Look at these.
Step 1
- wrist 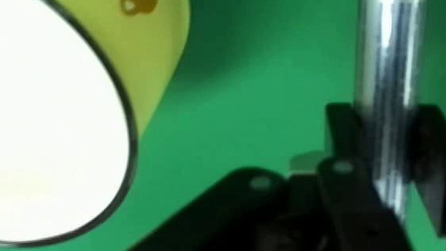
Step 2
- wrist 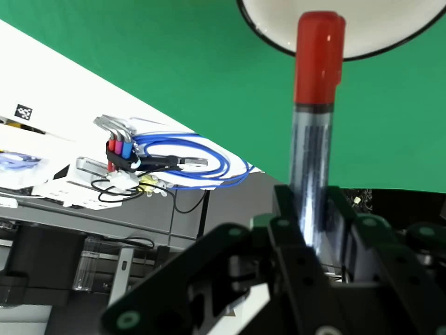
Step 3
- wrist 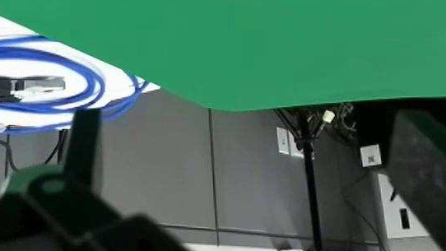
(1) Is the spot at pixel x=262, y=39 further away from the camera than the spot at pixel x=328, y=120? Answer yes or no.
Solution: No
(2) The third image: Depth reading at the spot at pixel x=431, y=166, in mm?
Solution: Maybe 150 millimetres.
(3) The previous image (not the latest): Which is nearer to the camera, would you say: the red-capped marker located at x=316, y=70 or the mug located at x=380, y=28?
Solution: Closer: the red-capped marker
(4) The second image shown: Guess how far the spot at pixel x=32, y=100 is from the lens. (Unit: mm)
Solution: That's 503 millimetres.
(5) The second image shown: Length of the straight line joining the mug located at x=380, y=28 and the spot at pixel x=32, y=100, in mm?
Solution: Approximately 483 millimetres.
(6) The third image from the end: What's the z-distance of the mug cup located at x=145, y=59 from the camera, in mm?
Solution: Depth: 170 millimetres.
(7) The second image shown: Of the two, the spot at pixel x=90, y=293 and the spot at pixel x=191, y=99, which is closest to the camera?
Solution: That would be the spot at pixel x=191, y=99.
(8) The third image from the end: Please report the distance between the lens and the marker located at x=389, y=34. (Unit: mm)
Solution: 146 millimetres or so.
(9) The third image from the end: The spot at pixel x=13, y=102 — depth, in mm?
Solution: It's 163 millimetres away.
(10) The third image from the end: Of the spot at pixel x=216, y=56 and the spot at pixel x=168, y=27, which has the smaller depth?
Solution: The spot at pixel x=168, y=27 is closer.
